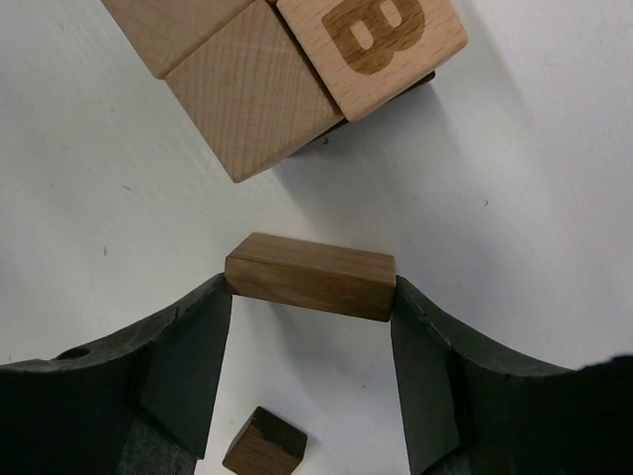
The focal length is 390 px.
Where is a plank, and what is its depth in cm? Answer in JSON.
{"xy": [307, 274], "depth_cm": 13.4}
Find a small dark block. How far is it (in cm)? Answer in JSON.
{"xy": [269, 447], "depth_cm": 17.9}
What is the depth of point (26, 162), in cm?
16.8
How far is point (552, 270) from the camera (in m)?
0.15
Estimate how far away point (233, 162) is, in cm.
9.4
